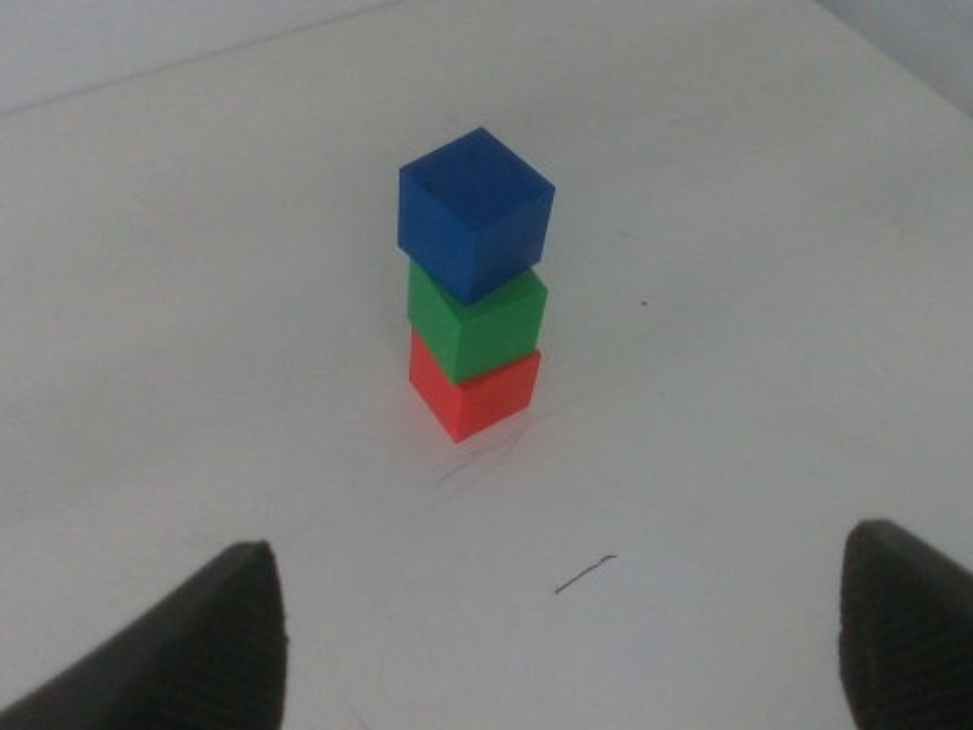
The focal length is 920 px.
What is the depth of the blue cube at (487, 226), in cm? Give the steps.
Real size ~ 7.4 cm
Edges: (413, 162), (531, 265)
Size in pixels = sqrt((531 - 413)**2 + (265 - 162)**2) = 157 px
Distance from the camera = focal length * real size / size in pixels = 920 * 7.4 / 157 = 43.4 cm
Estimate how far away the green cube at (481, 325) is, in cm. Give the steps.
Real size ~ 6.6 cm
Edges: (410, 320), (538, 329)
Size in pixels = sqrt((538 - 410)**2 + (329 - 320)**2) = 128 px
Distance from the camera = focal length * real size / size in pixels = 920 * 6.6 / 128 = 47.4 cm
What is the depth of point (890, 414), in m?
0.563
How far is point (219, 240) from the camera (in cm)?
59.9
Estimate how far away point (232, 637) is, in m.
0.101
